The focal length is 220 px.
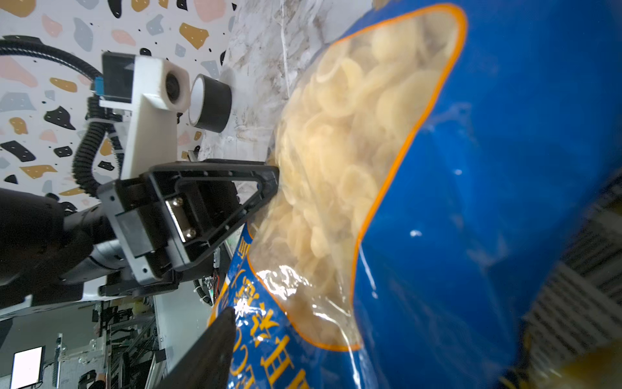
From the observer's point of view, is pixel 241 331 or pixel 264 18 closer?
pixel 241 331

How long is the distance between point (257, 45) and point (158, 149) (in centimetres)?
27.2

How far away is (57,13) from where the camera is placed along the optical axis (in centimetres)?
36.2

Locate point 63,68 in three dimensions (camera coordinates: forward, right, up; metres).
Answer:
(0.398, -0.442, 0.212)

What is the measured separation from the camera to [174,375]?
0.199 feet

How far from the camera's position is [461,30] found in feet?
0.18

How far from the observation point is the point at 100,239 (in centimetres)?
16.2

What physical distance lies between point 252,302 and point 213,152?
41.3cm

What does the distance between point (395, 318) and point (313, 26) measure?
29.7 cm

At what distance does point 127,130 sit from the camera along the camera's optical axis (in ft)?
0.51

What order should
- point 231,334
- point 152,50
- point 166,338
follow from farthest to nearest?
point 166,338, point 152,50, point 231,334

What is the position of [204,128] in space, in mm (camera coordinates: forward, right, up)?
(426, -197, 118)

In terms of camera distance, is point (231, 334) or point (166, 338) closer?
point (231, 334)

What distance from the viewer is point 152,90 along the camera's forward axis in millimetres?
151

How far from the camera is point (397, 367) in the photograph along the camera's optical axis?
0.06 meters

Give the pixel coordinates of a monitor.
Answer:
[27,365]

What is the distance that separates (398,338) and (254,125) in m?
0.34

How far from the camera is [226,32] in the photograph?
0.49 metres
